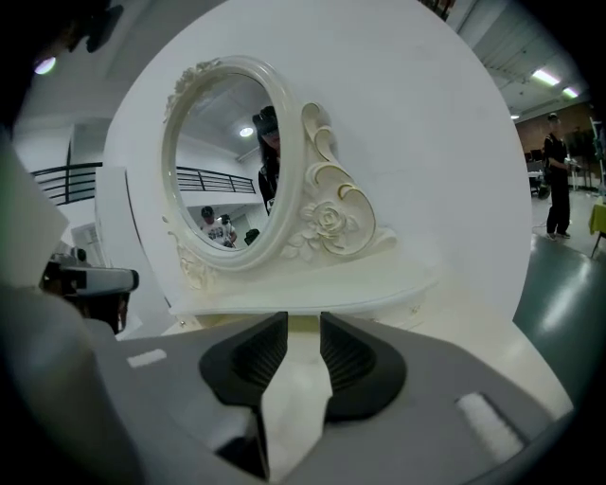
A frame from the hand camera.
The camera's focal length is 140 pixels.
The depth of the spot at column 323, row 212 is 10.3 inches.
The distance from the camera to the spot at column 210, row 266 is 15.1 inches.
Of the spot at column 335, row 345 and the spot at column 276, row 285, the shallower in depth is the spot at column 335, row 345.
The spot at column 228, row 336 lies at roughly 2.4 inches from the camera.
